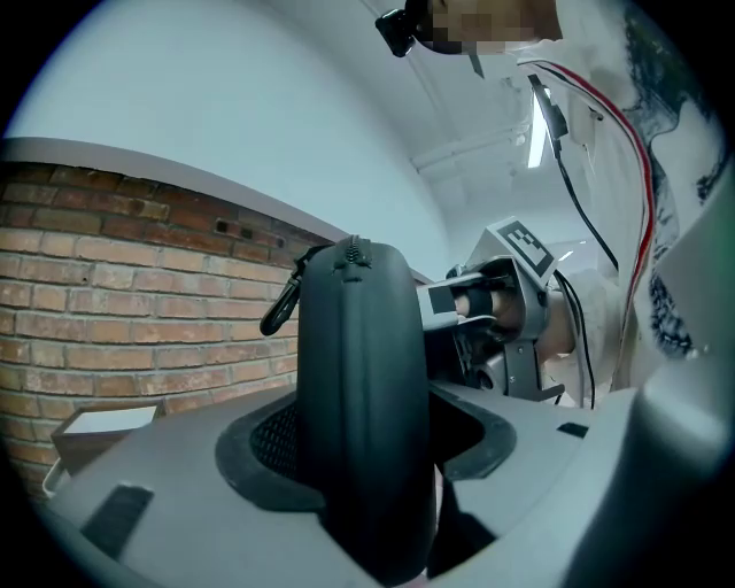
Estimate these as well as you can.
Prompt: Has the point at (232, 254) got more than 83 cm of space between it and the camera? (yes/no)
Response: no

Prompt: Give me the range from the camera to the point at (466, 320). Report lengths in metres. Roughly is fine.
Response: It's about 0.11 m away.

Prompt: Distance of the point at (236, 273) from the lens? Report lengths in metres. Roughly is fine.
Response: I'd say 0.42 m.

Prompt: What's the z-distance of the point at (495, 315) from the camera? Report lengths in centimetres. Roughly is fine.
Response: 11 cm or so.

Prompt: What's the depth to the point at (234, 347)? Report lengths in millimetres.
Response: About 396 mm.

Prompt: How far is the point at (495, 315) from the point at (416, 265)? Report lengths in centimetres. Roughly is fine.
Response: Roughly 116 cm in a straight line.

